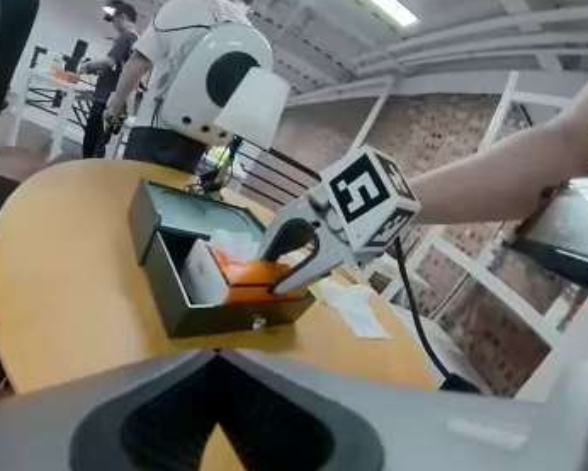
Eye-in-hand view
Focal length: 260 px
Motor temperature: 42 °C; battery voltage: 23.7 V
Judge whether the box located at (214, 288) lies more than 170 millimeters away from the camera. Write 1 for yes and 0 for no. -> 1
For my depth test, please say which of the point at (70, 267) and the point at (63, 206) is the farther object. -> point at (63, 206)
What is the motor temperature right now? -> 42 °C
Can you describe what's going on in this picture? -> A hand-held gripper with a black-and-white marker cube reaches an orange and white item in an open dark box on a table, with people and equipment in the background.
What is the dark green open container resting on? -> It is resting on a light wooden table with a rounded edge.
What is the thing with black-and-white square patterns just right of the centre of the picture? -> A marker cube on a gripper
